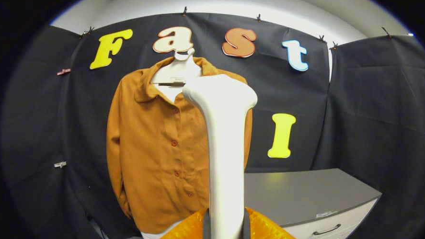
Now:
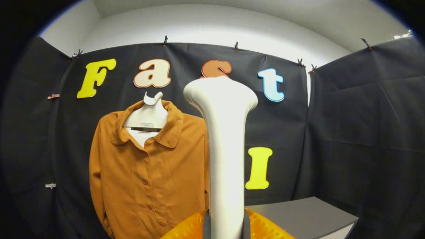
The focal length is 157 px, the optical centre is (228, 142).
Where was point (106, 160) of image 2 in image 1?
[128, 121]
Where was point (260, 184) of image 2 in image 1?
[282, 153]
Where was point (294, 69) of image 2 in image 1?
[316, 43]
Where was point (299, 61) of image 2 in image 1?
[321, 37]
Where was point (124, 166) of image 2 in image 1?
[149, 126]
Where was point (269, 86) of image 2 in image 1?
[293, 56]
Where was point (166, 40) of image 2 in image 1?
[186, 10]
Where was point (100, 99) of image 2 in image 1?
[116, 68]
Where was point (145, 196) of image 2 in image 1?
[173, 159]
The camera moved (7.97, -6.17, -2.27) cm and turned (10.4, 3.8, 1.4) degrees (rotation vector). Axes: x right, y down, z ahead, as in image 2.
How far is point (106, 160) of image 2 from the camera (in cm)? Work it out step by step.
Same point in image 1: (128, 121)
Lens distortion: too large to triangulate
Depth by eye ≈ 39.7 cm
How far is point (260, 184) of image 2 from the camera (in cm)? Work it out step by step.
Same point in image 1: (282, 153)
Lens distortion: too large to triangulate
Depth by eye ≈ 98.0 cm
